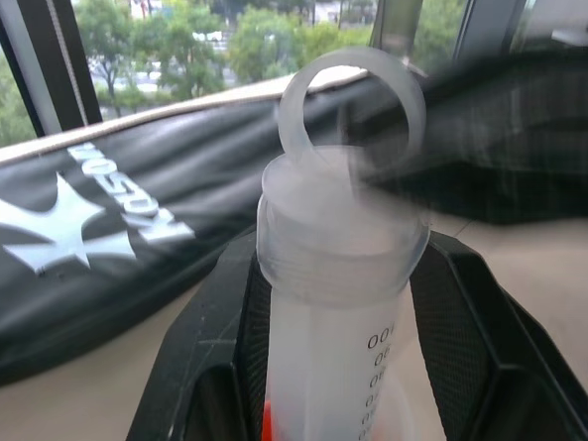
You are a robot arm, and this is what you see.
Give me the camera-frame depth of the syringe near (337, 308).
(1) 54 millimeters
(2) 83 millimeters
2

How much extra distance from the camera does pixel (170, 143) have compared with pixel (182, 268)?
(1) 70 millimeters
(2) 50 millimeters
1

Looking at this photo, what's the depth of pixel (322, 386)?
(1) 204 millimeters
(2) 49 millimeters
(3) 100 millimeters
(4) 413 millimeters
3

